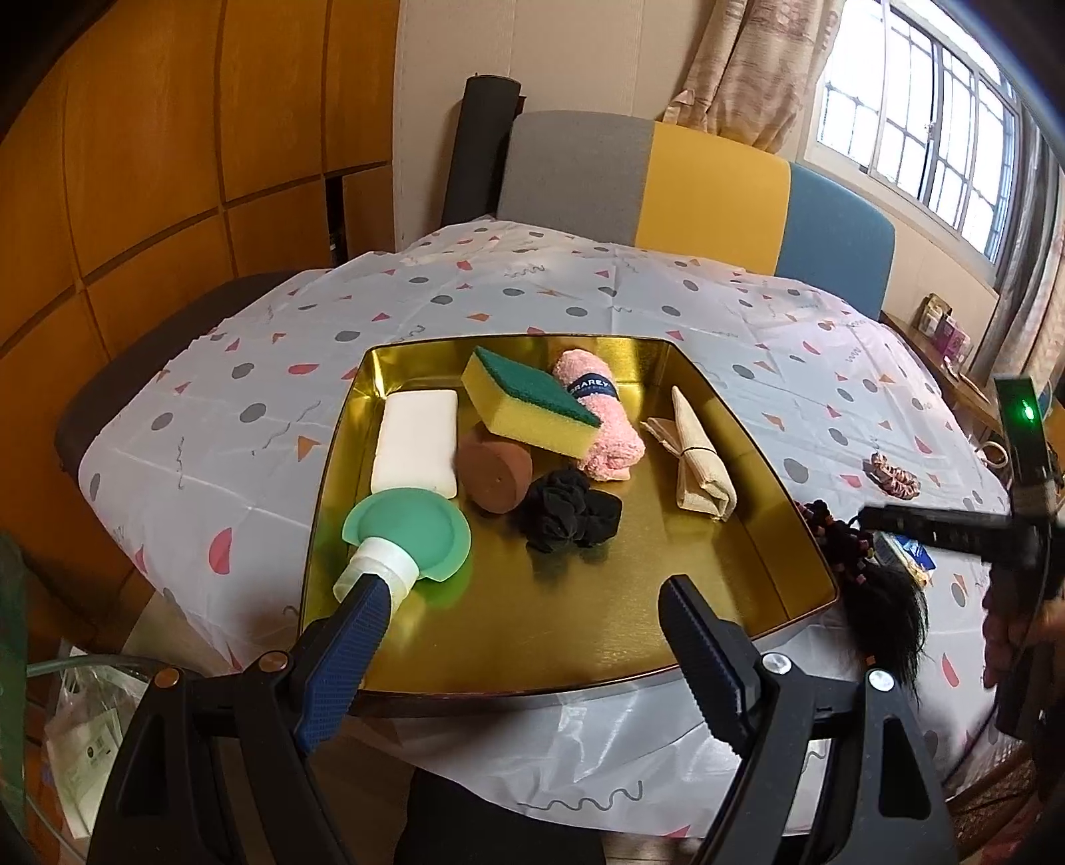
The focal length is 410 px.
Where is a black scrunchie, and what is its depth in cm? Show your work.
Pixel: (570, 509)
Opposite edges: (528, 490), (603, 543)
Apparent size = sqrt((603 - 528)^2 + (543 - 490)^2) = 92 px
Real size: about 5.6 cm
Depth = focal length * real size / apparent size = 410 * 5.6 / 92 = 25.0 cm
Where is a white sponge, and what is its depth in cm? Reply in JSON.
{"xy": [417, 442], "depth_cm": 28.0}
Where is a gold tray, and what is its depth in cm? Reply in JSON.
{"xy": [732, 566], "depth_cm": 24.4}
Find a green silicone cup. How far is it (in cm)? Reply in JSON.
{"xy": [406, 539], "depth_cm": 20.9}
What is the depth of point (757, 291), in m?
0.72
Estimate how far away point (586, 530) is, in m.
0.24
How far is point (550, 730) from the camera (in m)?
0.18
